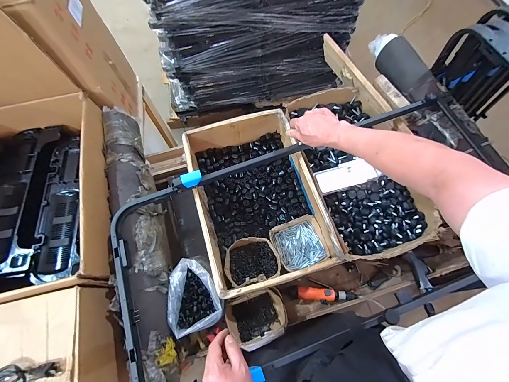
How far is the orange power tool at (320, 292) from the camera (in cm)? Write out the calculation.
Edge pixels: (283, 290), (357, 298)
Real span across the line of sight ≈ 24.1 cm
Span in pixels = sqrt((357 - 283)^2 + (298 - 290)^2) = 74 px
Focal length ≈ 250 px
Depth = focal length * real span / span in pixels = 250 * 24.1 / 74 = 81.4 cm
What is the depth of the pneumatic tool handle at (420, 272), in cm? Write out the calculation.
Edge pixels: (410, 250), (430, 291)
Real span across the line of sight ≈ 14.4 cm
Span in pixels = sqrt((430 - 410)^2 + (291 - 250)^2) = 46 px
Depth = focal length * real span / span in pixels = 250 * 14.4 / 46 = 78.3 cm
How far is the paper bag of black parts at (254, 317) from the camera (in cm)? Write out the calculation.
Edge pixels: (227, 327), (285, 308)
Real span across the line of sight ≈ 18.3 cm
Span in pixels = sqrt((285 - 227)^2 + (327 - 308)^2) = 61 px
Depth = focal length * real span / span in pixels = 250 * 18.3 / 61 = 75.0 cm
